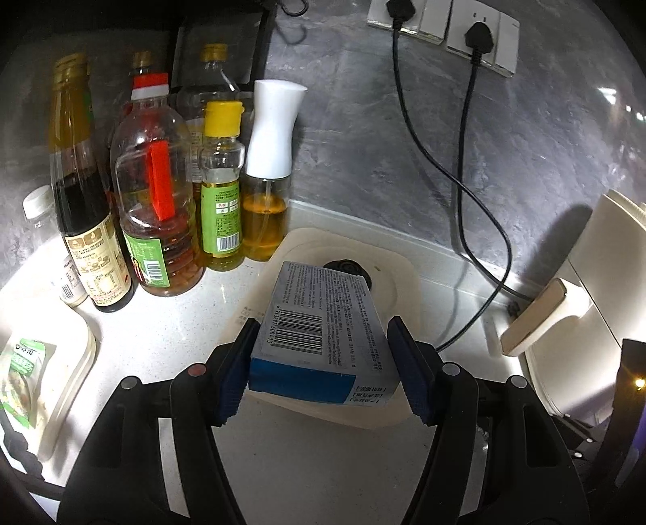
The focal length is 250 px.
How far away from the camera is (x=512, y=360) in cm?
23.9

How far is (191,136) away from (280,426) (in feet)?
0.832

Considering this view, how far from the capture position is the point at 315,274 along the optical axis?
6.50 inches

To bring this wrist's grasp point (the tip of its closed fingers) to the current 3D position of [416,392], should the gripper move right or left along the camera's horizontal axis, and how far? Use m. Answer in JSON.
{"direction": "right", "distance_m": 0.033}

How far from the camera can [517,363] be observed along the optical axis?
0.772 feet

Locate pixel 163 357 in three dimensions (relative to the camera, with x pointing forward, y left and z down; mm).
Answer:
(179, 144, 88)

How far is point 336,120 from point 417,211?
0.501 feet

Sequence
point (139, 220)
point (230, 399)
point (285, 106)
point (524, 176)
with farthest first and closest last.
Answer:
point (524, 176) → point (285, 106) → point (139, 220) → point (230, 399)

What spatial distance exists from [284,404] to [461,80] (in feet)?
1.187

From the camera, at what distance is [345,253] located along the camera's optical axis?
0.302 meters

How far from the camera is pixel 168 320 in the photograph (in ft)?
0.689

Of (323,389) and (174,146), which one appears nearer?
(323,389)

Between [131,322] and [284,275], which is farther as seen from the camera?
[131,322]

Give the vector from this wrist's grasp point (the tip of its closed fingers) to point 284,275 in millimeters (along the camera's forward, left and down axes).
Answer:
(25, 24, -25)

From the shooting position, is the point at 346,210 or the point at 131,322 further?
the point at 346,210

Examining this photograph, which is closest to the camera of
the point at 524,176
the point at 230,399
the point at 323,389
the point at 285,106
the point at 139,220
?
the point at 230,399

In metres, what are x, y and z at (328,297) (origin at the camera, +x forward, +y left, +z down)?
(0.142, -0.004, 0.021)

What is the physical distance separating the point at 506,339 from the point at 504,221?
6.25 inches

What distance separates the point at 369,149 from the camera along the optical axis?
274 mm

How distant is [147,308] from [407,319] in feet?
0.899

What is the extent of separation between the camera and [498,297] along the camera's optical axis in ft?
1.053

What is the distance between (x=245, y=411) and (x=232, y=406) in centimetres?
11.7

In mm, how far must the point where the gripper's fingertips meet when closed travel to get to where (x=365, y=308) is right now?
28

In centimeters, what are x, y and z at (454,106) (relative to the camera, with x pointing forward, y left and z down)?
(21.4, -15.1, -17.5)

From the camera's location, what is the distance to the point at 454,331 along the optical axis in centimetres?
27.0

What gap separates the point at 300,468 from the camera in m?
0.134

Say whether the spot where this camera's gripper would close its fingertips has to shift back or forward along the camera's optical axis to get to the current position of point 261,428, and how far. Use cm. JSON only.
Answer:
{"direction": "forward", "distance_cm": 2.4}
